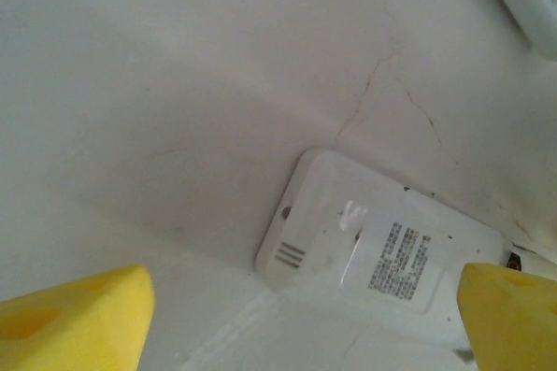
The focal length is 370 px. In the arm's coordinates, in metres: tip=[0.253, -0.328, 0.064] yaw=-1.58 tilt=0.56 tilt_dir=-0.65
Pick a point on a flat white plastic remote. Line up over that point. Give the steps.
Flat white plastic remote: pixel (374, 241)
Going straight down, the gripper lands at: (268, 245)
Error right in the image ≈ 0.038 m
Error up in the image ≈ -0.001 m
Image right, in the arm's axes = (cos(yaw), sin(yaw)) = (cos(-1.58), sin(-1.58)) = (-0.009, -1.000)
Image up, in the arm's axes = (-sin(yaw), cos(yaw)) = (1.000, -0.009)
Move = error right × image right + error up × image up = 0.038 × (-0.009, -1.000) + (-0.001) × (1.000, -0.009) = (-0.001, -0.038) m
Goal = tip + move = (0.253, -0.328) + (-0.001, -0.038) = (0.252, -0.366) m
Length of the move = √((-0.001)² + (-0.038)²) = 0.038 m
Lined up to begin with (within 0.02 m)? 0.038 ≥ 0.02, so no
